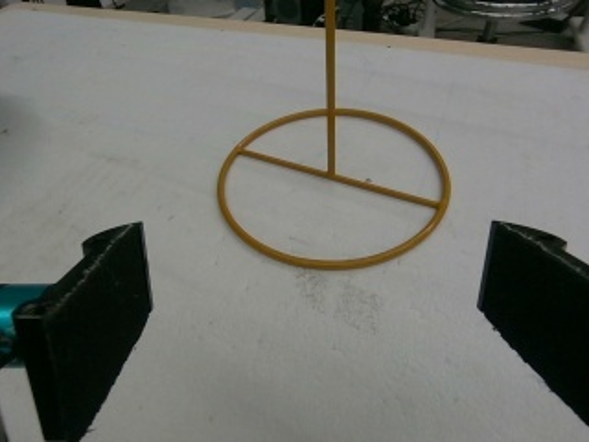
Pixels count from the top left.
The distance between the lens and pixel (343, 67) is 38 cm.
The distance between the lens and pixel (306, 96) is 35 cm.
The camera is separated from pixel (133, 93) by 38 cm.
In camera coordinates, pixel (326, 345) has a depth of 19 cm.
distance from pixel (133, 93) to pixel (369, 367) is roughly 33 cm
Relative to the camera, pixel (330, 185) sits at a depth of 27 cm.
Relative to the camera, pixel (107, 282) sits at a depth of 7 cm.
